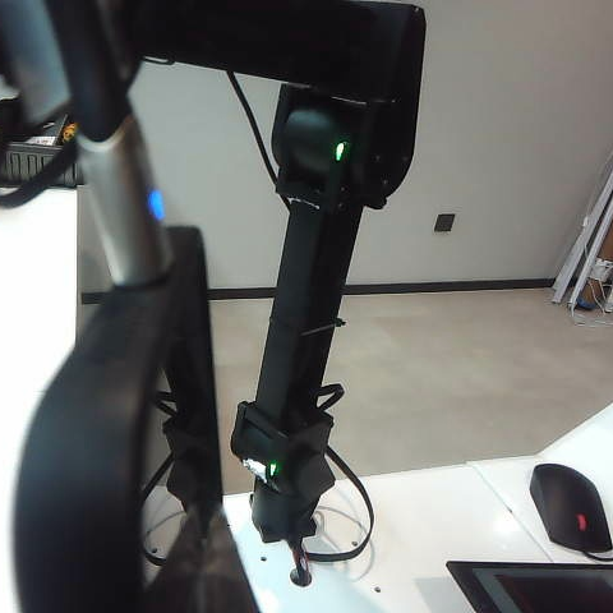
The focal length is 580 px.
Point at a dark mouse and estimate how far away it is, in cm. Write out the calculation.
Pixel: (566, 497)
Edge pixels: (551, 463), (588, 550)
Apparent size = √((588 - 551)² + (550 - 463)²) = 95 px
Real size ≈ 10.0 cm
Depth = focal length × real size / apparent size = 580 × 10.0 / 95 = 61.1 cm
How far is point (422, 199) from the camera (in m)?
2.51
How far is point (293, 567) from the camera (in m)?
0.53
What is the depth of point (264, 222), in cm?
249.0
